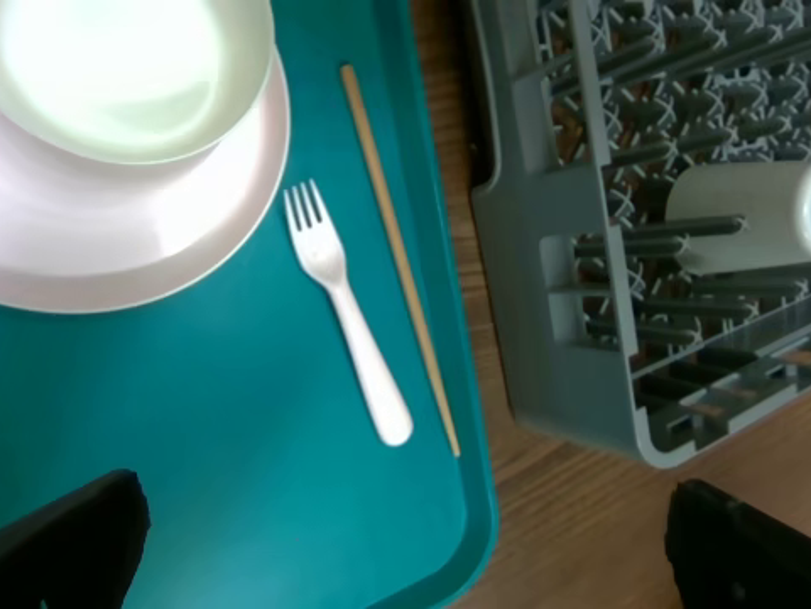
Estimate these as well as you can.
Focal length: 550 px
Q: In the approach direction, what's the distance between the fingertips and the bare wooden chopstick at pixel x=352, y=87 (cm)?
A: Along the gripper's pointing direction, the bare wooden chopstick at pixel x=352, y=87 lies ahead of the fingertips by 25.3 cm.
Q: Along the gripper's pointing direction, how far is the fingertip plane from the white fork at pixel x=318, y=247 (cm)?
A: The forward distance from the fingertips along the gripper's axis to the white fork at pixel x=318, y=247 is 21.0 cm.
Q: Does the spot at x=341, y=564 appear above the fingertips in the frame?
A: No.
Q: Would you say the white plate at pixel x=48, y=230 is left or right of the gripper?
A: To center on the white plate at pixel x=48, y=230, the arm must translate left.
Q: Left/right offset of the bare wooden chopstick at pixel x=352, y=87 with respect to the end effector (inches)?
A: The arm's lateral step to align the jaws with the bare wooden chopstick at pixel x=352, y=87 is 1.2 in left.
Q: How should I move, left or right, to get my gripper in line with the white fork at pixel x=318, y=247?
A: With respect to the fingers, the white fork at pixel x=318, y=247 is located on the left.
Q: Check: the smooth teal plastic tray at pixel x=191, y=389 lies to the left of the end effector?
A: Yes
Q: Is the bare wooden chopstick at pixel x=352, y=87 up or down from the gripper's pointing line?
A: To aim directly at the bare wooden chopstick at pixel x=352, y=87, the end effector must shift, in its own frame, up.
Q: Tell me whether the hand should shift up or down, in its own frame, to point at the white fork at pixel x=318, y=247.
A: In the tool frame, the vertical direction toward the white fork at pixel x=318, y=247 is down.
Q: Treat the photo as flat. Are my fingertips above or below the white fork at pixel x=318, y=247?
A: The fingertips appear below the white fork at pixel x=318, y=247 in the photo.
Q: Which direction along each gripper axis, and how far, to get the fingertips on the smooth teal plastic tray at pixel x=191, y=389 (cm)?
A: In the end effector's own frame, reaching the smooth teal plastic tray at pixel x=191, y=389 takes a move of 11.0 cm left, 8.9 cm down and 16.2 cm forward.
